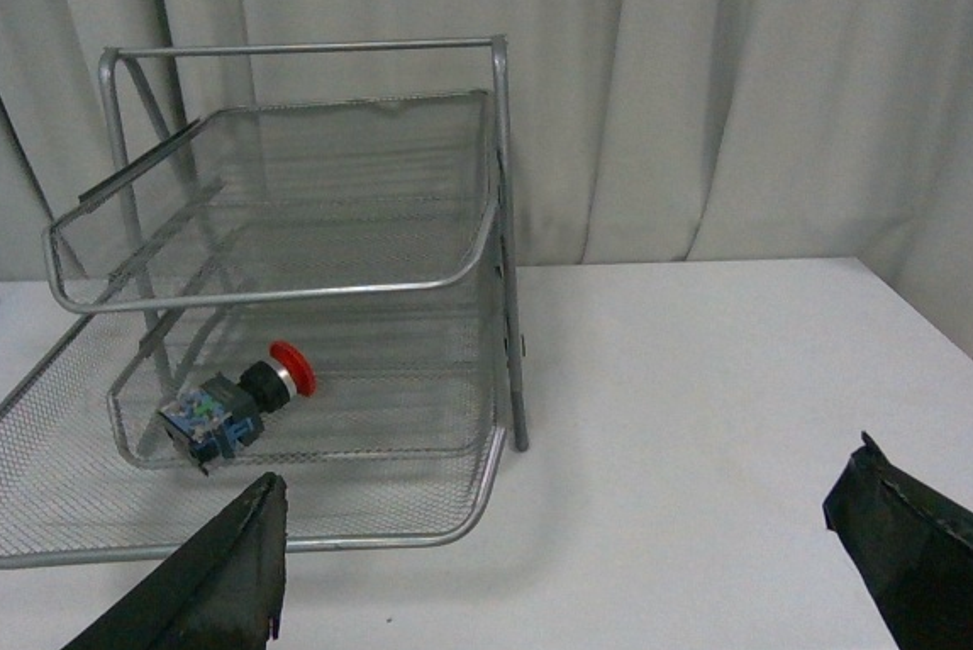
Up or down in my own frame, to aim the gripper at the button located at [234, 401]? Down.
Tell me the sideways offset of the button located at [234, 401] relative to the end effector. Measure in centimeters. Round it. Left by 14 centimeters.
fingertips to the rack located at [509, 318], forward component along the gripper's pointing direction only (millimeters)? 310 millimeters.
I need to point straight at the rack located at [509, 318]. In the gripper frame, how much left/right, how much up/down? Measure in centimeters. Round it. Right by 1 centimeter, then down by 15 centimeters.
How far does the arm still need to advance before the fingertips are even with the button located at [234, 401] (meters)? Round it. 0.22 meters.
